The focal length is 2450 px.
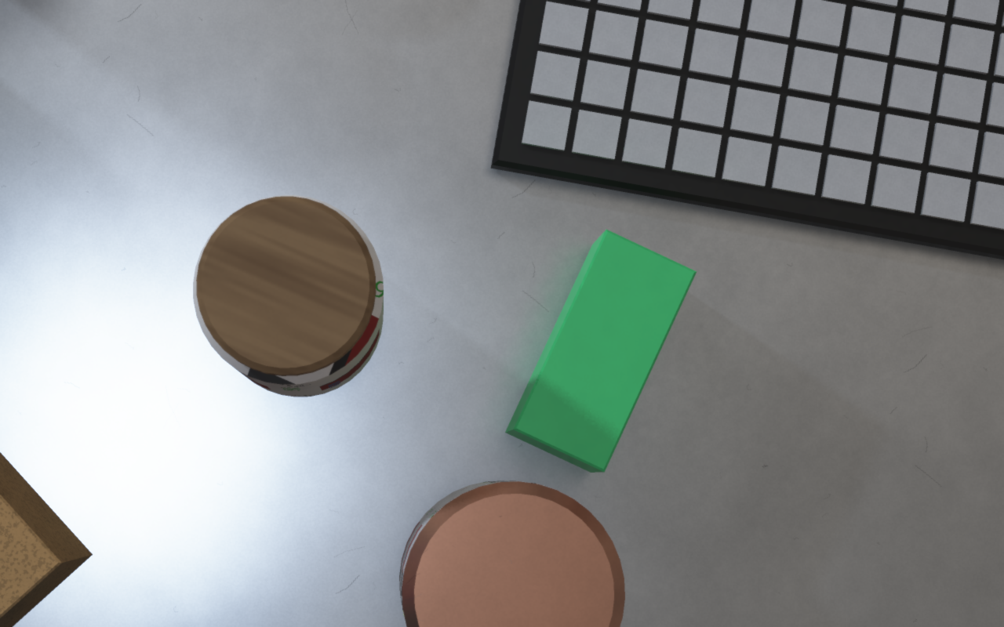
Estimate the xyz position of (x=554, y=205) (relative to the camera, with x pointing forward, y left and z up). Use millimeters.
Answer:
(924, -20, 41)

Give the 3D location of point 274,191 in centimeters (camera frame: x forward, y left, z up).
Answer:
(92.0, 8.6, 4.6)

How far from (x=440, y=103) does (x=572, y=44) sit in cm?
5.5

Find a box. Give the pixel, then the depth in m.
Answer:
(601, 352), 0.862 m

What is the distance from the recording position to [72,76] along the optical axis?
0.919 meters

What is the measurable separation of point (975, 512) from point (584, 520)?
7.54 inches

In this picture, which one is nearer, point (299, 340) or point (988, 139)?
point (299, 340)

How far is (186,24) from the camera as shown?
922 mm

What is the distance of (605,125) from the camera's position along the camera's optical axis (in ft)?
2.986

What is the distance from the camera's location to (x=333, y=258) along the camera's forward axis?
2.528 ft

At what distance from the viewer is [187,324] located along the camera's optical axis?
0.915 meters

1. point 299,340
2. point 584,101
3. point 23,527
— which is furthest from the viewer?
point 584,101

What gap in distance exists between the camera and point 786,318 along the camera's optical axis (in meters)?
0.926

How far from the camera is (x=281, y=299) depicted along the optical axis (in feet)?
2.523

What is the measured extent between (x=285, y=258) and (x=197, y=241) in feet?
0.507

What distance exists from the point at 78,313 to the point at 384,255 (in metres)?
0.116

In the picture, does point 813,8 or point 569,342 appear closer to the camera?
point 569,342

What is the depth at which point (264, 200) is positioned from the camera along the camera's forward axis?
0.772 metres
